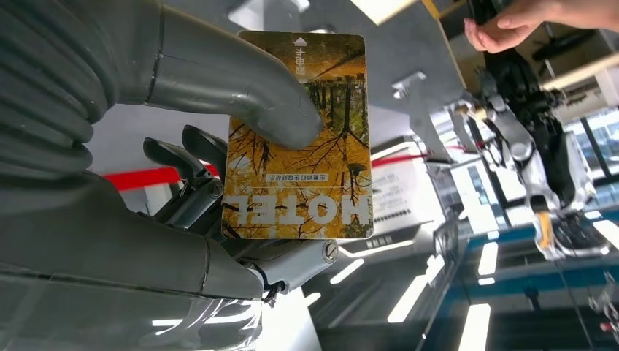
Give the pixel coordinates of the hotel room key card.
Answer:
[306,164]

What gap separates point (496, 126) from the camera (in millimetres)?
1676

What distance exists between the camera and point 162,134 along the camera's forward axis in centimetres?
277.6
